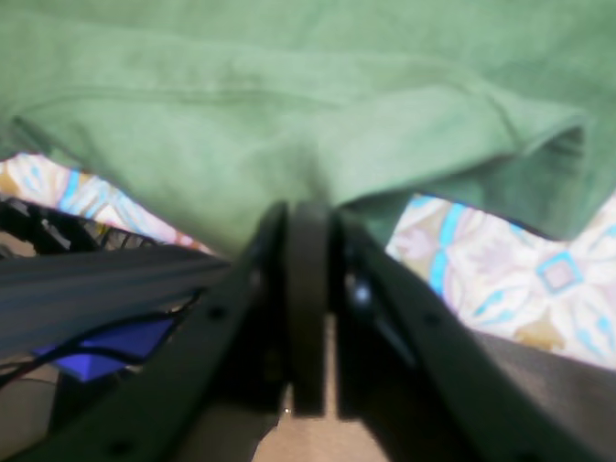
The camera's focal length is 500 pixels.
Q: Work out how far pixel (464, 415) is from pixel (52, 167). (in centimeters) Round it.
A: Roughly 23 cm in a straight line.
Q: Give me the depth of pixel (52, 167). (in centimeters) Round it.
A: Around 24 cm.
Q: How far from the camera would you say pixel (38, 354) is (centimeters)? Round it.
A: I'd say 42 cm.
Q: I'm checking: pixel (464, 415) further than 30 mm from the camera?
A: Yes
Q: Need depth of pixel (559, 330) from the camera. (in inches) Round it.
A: Pixel (559, 330) sits about 7 in away.
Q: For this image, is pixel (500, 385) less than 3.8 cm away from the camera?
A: No
